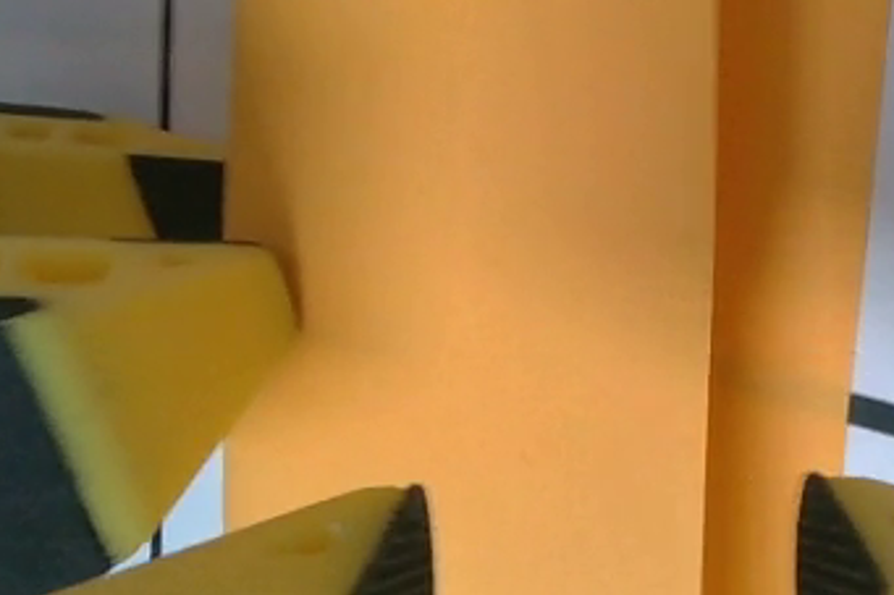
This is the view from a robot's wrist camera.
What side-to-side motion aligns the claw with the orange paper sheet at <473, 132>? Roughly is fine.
2 cm to the left

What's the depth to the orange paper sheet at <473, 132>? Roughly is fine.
14 cm

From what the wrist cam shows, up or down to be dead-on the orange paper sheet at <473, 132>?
Up

